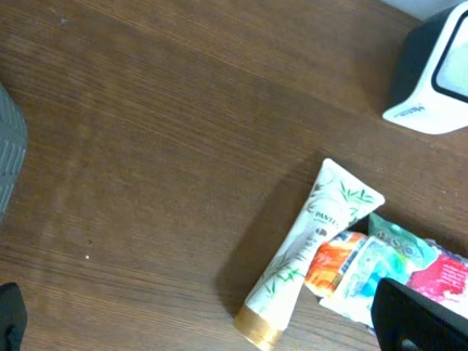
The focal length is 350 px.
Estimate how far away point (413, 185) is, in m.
0.442
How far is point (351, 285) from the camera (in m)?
0.371
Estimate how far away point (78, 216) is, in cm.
36.1
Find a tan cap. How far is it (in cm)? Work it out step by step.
Location: (263, 336)
Opposite edges: (237, 315), (275, 343)
Span in the image = √((275 − 237)² + (343 − 315)²) = 47 px
True span ≈ 4.7 cm
Distance from the camera = focal length × true span ÷ span in the image = 350 × 4.7 ÷ 47 = 35.0 cm
